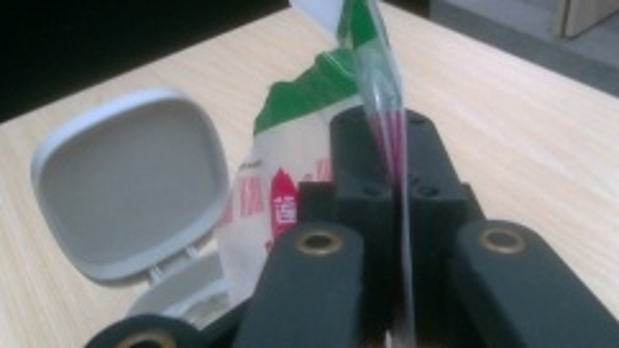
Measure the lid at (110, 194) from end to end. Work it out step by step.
True size ~ 7.4 cm
Endpoints: (49, 225), (218, 140)
Apparent size = sqrt((218 - 49)**2 + (225 - 140)**2) = 189 px
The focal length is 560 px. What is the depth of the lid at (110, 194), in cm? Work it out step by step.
Distance from the camera = focal length * true size / apparent size = 560 * 7.4 / 189 = 21.9 cm
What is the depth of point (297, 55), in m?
0.590
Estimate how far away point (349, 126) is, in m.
0.101
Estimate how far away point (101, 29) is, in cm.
87.7
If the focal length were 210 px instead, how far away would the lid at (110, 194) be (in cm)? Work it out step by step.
Distance from the camera = focal length * true size / apparent size = 210 * 7.4 / 189 = 8.2 cm
